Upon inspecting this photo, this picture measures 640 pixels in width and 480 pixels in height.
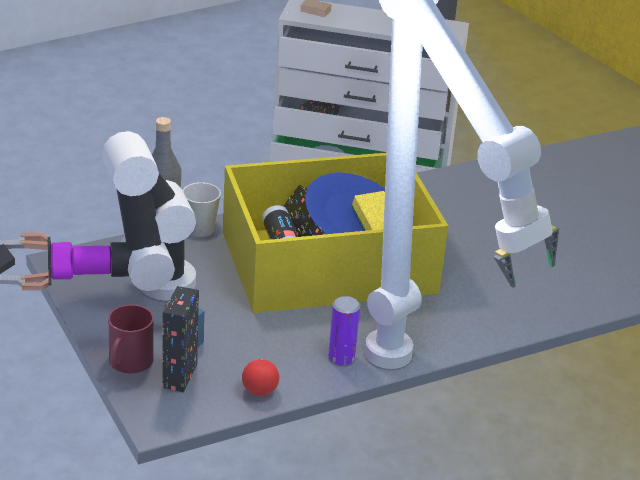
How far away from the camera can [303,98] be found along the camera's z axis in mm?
4664

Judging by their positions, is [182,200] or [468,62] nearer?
[468,62]

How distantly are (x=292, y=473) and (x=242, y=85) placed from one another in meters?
2.137

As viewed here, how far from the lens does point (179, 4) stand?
19.617 ft

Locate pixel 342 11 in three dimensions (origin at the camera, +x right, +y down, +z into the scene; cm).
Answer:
(7.3, -74.1, 467.9)

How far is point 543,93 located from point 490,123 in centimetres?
334.4

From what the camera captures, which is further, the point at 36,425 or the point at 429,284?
the point at 36,425

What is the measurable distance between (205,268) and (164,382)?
40.2 centimetres

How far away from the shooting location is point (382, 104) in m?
4.618

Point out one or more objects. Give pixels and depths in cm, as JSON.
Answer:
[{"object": "box", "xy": [180, 338], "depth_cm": 263.5}, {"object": "cup", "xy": [203, 206], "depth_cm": 308.2}]

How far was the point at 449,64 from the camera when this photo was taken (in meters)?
2.381

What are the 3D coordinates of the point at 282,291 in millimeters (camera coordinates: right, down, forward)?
(-76, 104, 2911)

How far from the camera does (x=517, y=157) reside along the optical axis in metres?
2.321

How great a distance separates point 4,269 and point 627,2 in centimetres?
352.4

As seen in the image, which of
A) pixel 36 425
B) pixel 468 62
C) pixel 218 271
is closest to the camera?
pixel 468 62

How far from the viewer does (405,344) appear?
2814 millimetres

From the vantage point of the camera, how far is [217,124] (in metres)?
5.248

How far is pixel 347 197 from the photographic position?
10.046 feet
